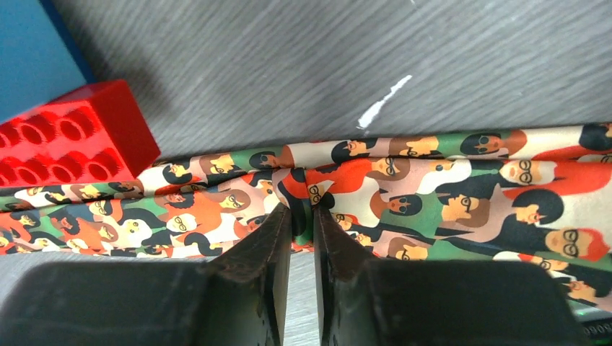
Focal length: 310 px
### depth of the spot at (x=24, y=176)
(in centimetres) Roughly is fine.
12 cm.

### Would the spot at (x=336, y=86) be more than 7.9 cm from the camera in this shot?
Yep.

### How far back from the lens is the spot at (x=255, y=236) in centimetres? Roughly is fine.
10 cm.

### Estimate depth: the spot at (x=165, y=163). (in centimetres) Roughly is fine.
15 cm.

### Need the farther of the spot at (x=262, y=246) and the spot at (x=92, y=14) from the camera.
The spot at (x=92, y=14).

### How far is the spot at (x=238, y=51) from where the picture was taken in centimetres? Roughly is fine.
12 cm.

